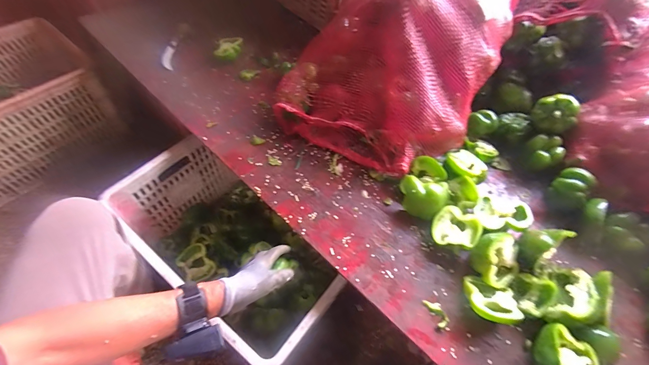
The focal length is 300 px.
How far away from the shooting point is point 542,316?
0.474 meters

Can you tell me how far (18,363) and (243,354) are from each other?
29.1cm

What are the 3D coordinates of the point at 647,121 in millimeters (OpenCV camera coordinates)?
(623, -118, 586)

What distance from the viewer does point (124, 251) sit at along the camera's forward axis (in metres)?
0.526

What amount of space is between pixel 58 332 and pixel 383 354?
684 mm

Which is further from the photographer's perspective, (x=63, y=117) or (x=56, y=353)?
(x=63, y=117)

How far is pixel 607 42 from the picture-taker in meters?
0.689

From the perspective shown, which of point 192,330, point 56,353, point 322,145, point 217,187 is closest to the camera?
point 56,353

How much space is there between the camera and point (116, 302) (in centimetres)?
36.6

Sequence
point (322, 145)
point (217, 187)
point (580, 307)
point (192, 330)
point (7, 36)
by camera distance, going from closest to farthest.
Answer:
point (192, 330), point (580, 307), point (322, 145), point (217, 187), point (7, 36)

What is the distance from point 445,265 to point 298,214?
28.4 cm

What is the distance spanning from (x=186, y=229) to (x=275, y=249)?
427mm

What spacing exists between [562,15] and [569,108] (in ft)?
0.812

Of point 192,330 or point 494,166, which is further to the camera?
point 494,166

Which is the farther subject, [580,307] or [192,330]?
[580,307]

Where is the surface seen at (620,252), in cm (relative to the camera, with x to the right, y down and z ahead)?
(56.4, 13.3, 57.8)

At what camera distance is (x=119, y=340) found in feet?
1.169

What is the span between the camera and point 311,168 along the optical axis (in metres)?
0.642

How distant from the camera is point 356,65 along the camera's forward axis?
2.275 ft

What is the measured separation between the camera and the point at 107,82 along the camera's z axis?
3.638ft

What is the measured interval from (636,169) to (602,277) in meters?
0.256

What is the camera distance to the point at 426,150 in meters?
0.628

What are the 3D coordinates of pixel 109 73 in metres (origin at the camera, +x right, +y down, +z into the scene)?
(-0.741, -0.377, 1.048)
